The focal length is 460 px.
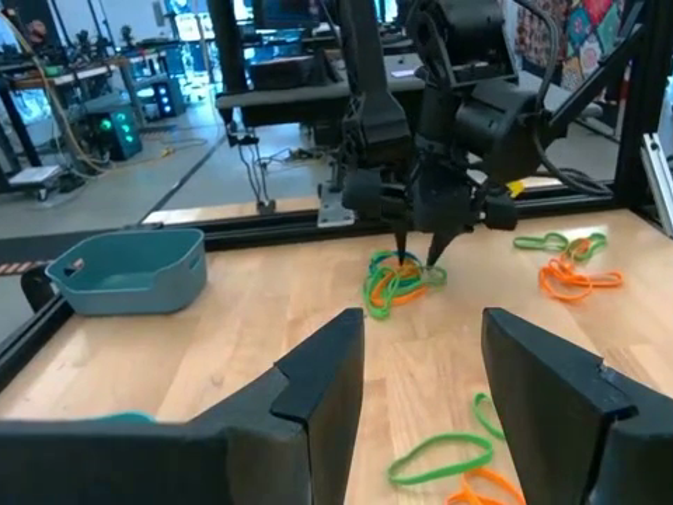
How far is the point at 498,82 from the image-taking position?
0.370 m

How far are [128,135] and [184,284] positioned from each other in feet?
15.905

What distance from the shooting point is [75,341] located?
498mm

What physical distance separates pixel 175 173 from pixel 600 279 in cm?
410.1

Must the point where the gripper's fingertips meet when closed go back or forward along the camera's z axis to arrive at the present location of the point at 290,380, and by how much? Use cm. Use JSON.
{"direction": "back", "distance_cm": 3.7}

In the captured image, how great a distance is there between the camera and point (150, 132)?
5502mm

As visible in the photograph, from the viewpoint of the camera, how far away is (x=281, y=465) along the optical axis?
0.049 metres

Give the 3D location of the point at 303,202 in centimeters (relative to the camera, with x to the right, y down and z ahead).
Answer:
(-5.2, -8.2, 76.5)

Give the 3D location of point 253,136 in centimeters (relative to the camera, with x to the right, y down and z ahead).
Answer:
(-18.4, -25.9, 104.4)

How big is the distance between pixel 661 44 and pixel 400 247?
1.316ft

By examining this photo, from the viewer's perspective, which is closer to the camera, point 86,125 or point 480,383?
point 480,383

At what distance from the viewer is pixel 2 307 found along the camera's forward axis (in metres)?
2.423

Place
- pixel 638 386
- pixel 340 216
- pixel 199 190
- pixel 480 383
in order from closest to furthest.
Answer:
1. pixel 638 386
2. pixel 480 383
3. pixel 340 216
4. pixel 199 190

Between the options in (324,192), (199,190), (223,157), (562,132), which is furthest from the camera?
(223,157)

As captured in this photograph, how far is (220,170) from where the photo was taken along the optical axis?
4076 millimetres

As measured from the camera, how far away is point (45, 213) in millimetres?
3581

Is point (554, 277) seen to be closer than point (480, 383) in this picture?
No

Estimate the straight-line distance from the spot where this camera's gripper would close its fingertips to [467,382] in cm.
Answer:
28.4

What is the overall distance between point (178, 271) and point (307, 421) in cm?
47.3

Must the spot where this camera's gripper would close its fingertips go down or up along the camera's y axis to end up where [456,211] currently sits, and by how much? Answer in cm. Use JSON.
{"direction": "up", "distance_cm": 5.9}

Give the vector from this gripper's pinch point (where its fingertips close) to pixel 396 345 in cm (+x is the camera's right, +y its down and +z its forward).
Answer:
(3.4, 6.6, 31.0)

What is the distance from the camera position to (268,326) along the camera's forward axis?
475 mm

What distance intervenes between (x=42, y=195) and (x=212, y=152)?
143.5 cm

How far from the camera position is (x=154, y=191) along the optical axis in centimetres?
375.2

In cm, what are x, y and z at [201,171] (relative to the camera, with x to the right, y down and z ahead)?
(-116.4, -70.1, 409.6)

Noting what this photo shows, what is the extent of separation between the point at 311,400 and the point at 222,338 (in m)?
0.422

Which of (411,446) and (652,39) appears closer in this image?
(411,446)
